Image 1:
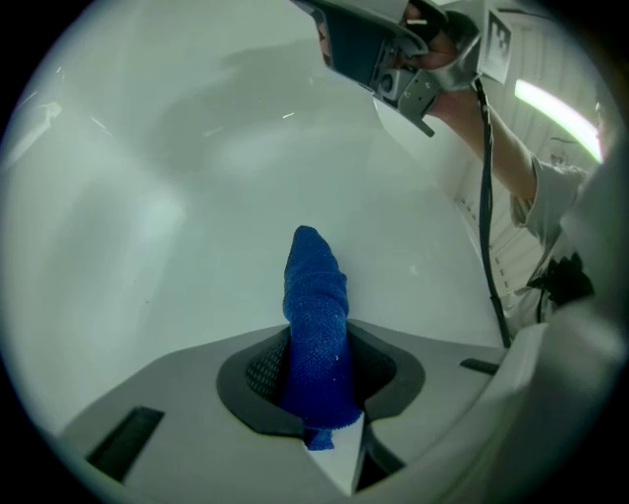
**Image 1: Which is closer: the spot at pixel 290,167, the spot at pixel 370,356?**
the spot at pixel 370,356

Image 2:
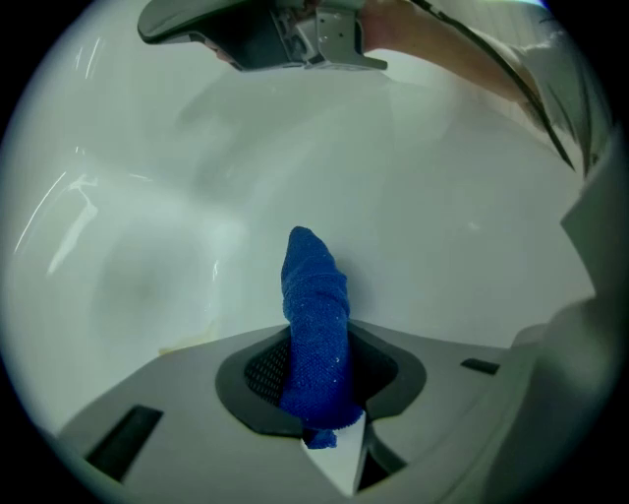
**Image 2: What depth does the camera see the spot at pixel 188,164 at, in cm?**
about 20.2 cm

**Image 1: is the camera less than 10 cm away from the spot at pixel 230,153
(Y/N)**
N

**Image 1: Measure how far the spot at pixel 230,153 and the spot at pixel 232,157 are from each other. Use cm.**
about 1.1 cm

